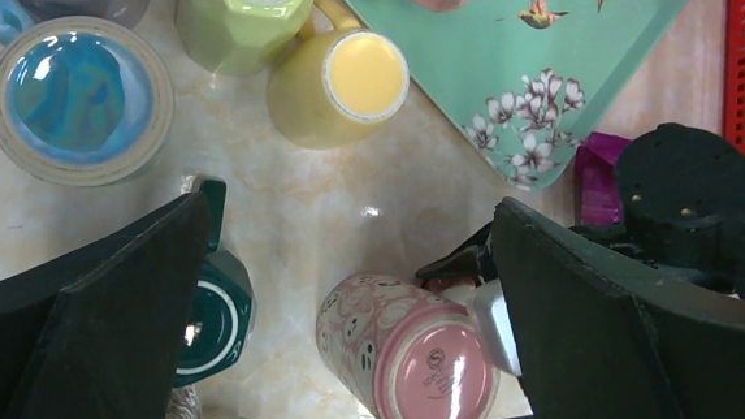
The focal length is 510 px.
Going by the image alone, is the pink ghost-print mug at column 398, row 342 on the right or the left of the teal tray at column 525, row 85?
left
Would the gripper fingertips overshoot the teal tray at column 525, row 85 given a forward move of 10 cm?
no
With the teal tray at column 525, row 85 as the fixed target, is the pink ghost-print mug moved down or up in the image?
up
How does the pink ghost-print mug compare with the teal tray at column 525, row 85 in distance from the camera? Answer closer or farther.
closer
